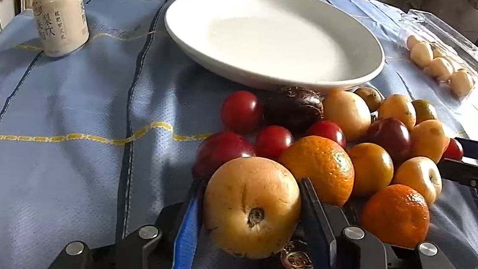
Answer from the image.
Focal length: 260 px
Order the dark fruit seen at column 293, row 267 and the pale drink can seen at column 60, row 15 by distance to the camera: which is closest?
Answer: the dark fruit
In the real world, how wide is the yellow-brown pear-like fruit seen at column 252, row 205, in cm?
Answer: 3.9 cm
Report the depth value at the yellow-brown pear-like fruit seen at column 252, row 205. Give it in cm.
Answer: 9.6 cm
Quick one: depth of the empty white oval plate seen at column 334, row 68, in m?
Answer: 0.274 m
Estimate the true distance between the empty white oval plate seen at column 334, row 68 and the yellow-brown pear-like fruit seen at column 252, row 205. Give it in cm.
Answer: 22.0 cm
